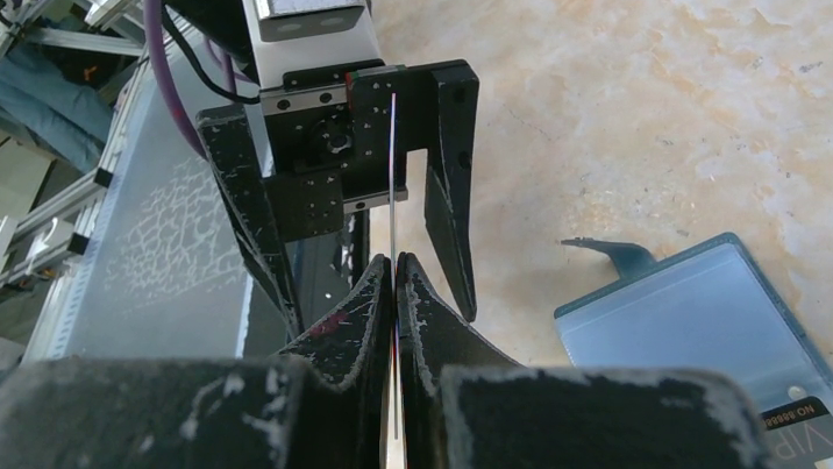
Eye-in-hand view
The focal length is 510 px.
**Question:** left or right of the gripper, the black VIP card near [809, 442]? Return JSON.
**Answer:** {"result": "right"}

